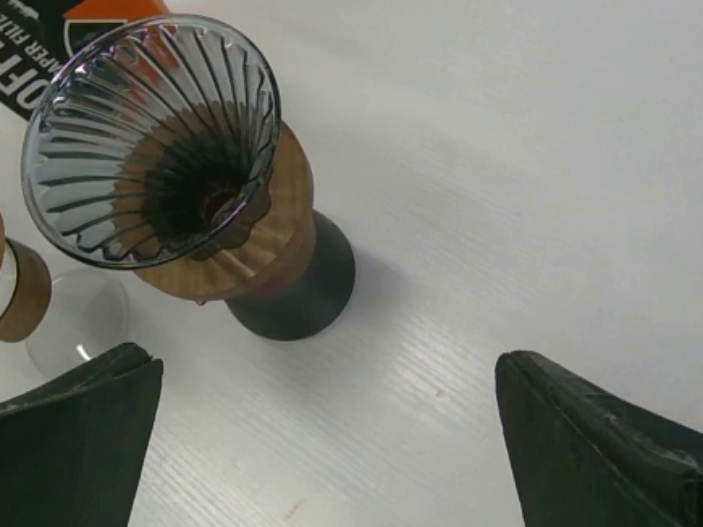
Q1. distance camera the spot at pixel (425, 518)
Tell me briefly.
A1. Maybe 14.5 inches.

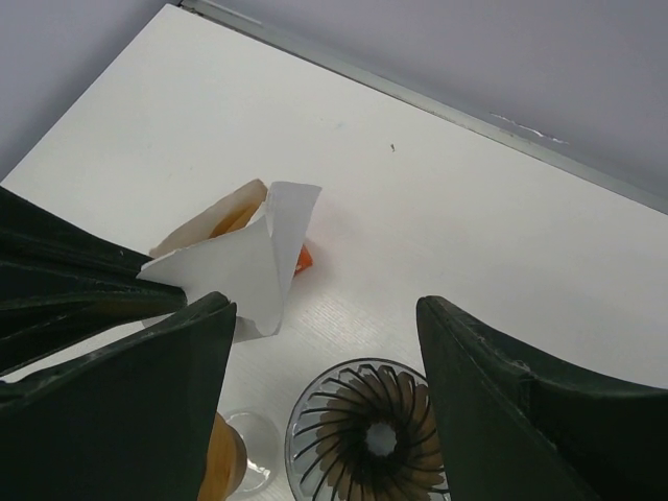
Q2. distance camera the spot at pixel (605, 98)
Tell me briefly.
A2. Maybe 16.6 inches.

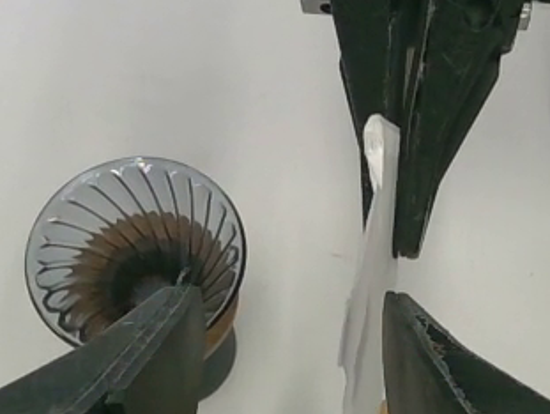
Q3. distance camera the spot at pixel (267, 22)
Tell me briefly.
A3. Maybe 26.5 inches.

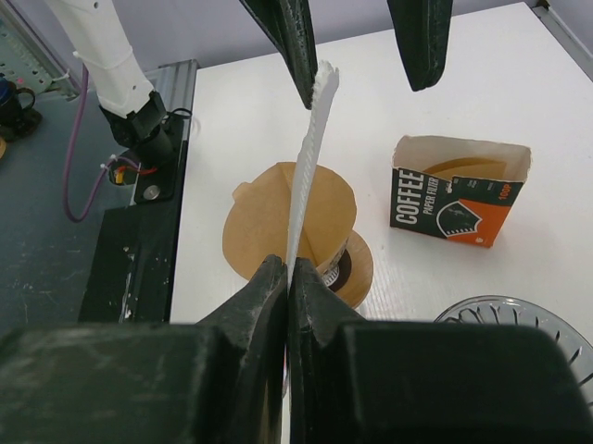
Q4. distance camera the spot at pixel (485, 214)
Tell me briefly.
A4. Maybe 16.4 inches.

